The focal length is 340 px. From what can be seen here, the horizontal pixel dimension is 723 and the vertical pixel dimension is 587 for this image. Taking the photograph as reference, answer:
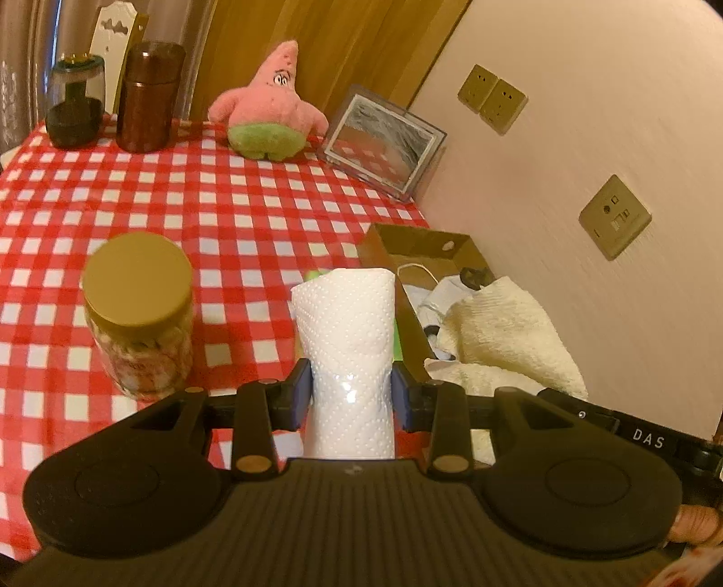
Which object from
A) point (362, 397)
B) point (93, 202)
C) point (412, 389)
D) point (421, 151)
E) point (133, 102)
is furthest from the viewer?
point (421, 151)

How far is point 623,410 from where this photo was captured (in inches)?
12.62

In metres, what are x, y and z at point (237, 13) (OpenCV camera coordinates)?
(-0.223, -0.527, 0.462)

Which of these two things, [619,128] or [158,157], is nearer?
[619,128]

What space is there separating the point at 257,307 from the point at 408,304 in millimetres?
186

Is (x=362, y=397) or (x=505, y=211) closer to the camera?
(x=362, y=397)

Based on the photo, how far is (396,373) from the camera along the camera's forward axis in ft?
0.430

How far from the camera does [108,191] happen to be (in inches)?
16.16

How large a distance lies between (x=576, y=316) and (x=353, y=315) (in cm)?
41.2

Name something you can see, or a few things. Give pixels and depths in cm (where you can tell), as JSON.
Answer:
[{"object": "pink star plush toy", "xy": [271, 108], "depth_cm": 52.7}, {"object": "red checked tablecloth", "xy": [226, 203], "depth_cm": 49.8}, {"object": "gold-lidded jar", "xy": [140, 311], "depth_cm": 20.3}, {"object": "white paper-towel pack", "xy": [345, 325], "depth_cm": 14.7}, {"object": "cardboard box", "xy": [393, 267]}]

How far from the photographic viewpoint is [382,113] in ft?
2.036

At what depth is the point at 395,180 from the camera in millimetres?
676

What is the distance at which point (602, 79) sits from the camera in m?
0.328

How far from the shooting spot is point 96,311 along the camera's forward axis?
18.6cm

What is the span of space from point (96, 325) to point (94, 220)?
0.274 meters

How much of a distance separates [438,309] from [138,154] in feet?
1.916

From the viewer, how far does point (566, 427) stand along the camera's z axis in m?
0.069

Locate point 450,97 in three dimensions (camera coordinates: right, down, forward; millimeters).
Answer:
(212, -414, 634)
